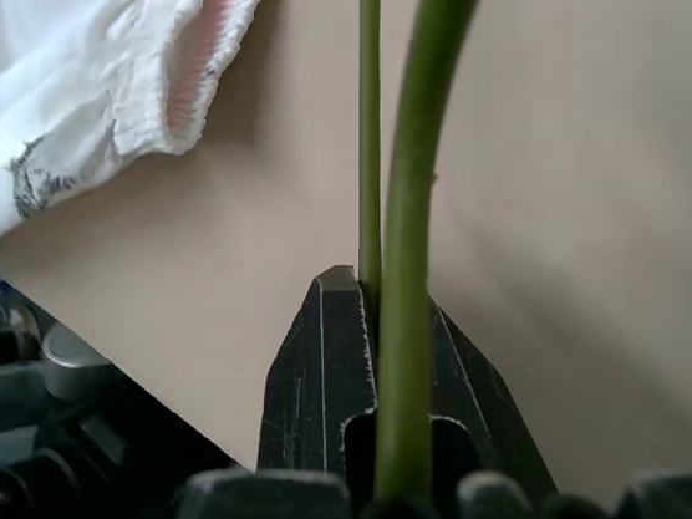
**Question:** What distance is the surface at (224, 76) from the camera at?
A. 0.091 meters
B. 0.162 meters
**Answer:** B

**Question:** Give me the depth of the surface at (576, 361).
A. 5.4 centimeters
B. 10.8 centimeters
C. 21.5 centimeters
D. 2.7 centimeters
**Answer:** B

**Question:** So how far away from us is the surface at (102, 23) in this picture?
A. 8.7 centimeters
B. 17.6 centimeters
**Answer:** B

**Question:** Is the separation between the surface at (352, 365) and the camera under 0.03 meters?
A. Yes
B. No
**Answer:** B

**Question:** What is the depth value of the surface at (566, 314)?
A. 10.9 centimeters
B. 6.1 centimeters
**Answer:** A

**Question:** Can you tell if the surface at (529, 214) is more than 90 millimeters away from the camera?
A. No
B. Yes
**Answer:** B

